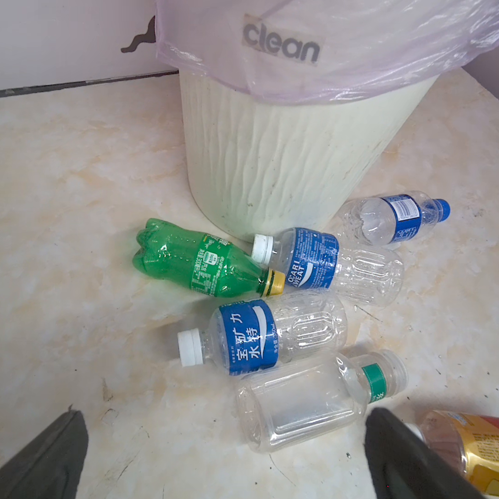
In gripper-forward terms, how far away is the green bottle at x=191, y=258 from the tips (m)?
0.214 meters from the fingertips.
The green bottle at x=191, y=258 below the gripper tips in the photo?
No.
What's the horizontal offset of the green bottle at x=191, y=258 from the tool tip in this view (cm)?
2.8 centimeters to the left, roughly.
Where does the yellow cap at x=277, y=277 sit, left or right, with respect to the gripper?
Easy: right.
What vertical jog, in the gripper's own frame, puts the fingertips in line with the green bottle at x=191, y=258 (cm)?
The up/down offset of the green bottle at x=191, y=258 from the tool axis, in the gripper's frame, is 5.5 centimeters down.
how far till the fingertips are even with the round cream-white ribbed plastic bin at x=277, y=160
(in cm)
Estimated 21.1 centimeters.
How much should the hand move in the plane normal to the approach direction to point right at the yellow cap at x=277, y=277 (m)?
To line the gripper up with the yellow cap at x=277, y=277 in its own frame, it should move 0.060 meters to the right and 0.075 meters down.
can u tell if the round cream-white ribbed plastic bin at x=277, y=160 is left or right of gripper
The answer is right.
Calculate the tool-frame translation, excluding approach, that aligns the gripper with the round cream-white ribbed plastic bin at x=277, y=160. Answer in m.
You'd move 0.051 meters to the right and 0.036 meters up.
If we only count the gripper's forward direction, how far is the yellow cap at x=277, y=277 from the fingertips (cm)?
Looks like 21.4 centimeters.
